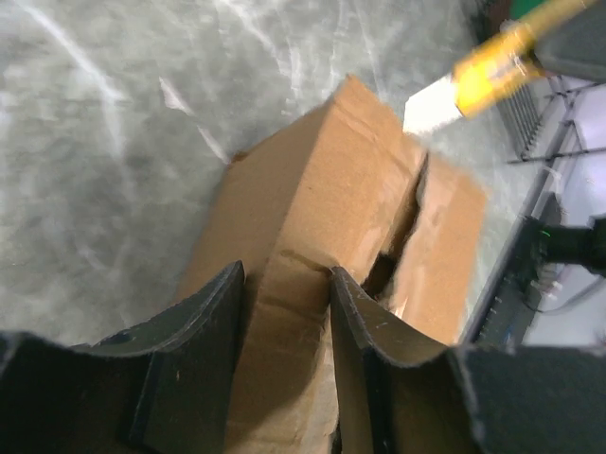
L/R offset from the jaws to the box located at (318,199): 1.2 centimeters to the right
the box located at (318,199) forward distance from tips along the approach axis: 2.1 centimeters
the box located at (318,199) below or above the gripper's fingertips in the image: above
